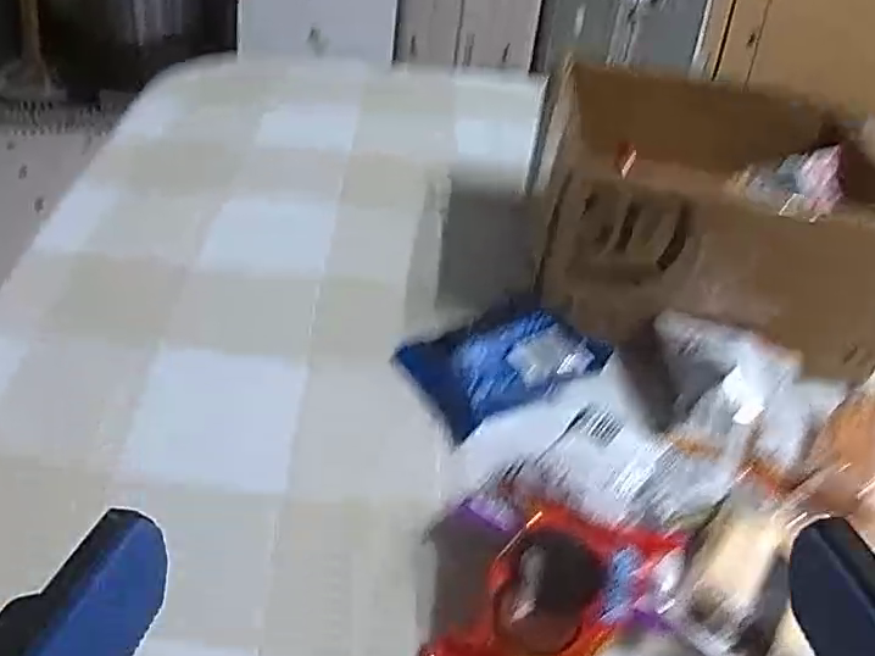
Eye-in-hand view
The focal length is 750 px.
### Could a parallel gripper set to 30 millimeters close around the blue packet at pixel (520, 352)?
No.

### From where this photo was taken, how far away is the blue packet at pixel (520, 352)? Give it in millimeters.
362

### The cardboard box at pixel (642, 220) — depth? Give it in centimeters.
36.4

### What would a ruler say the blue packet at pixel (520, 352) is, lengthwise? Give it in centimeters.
7.9

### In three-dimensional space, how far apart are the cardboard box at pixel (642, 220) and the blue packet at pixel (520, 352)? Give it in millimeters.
89

